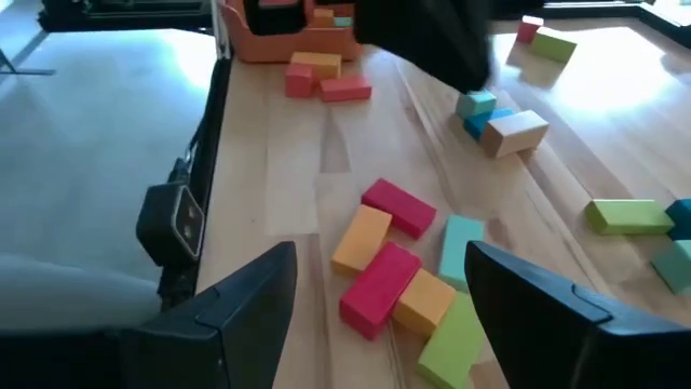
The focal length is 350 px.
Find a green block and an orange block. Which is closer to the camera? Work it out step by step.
Green block: pixel (451, 350), depth ≈ 22.4 cm
Orange block: pixel (361, 242), depth ≈ 27.4 cm
Compare the depths: 22.4 < 27.4
Answer: green block
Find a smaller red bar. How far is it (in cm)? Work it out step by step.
Position in the image: (370, 297)
Edge pixels: (353, 327), (401, 249)
Size in pixels = √((401 - 353)² + (327 - 249)²) = 92 px
True size ≈ 6.3 cm
Depth = focal length · true size / size in pixels = 350 · 6.3 / 92 = 24.0 cm
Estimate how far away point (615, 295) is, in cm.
26.9
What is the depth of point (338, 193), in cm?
32.7
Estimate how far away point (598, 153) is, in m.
0.383
